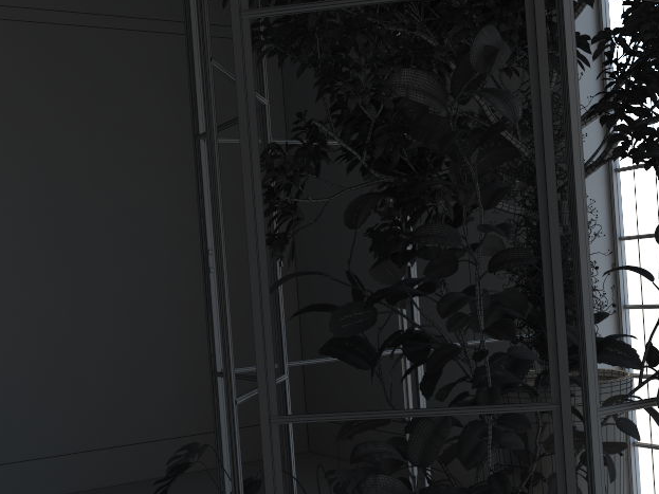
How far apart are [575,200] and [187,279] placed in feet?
19.6

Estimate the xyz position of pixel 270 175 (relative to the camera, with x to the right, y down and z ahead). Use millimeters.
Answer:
(-193, -234, 3094)

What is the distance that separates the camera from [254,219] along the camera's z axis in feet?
8.33

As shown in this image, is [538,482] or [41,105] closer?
[538,482]

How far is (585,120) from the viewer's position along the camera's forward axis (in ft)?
12.0

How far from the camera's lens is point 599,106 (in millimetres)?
3249

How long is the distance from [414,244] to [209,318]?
1560 mm

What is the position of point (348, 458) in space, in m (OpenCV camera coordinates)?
(0.16, 1.81, 7.96)

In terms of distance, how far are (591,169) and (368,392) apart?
14.9 ft

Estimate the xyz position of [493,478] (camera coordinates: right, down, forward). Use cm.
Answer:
(48, 67, 269)

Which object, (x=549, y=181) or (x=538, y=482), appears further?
(x=538, y=482)

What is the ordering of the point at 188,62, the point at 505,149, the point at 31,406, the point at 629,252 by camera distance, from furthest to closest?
the point at 31,406 > the point at 629,252 > the point at 188,62 > the point at 505,149

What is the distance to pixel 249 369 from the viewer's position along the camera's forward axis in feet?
15.0

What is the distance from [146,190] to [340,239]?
1680 millimetres

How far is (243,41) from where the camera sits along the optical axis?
8.43ft

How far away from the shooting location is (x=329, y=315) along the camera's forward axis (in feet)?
26.7

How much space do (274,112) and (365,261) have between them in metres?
1.87

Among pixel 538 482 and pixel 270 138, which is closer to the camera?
pixel 538 482

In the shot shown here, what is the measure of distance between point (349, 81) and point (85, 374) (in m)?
5.32

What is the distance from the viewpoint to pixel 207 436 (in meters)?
8.08

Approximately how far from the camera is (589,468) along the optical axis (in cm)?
240

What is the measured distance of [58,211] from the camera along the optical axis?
759cm

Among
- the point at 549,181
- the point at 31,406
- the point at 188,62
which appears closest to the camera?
the point at 549,181
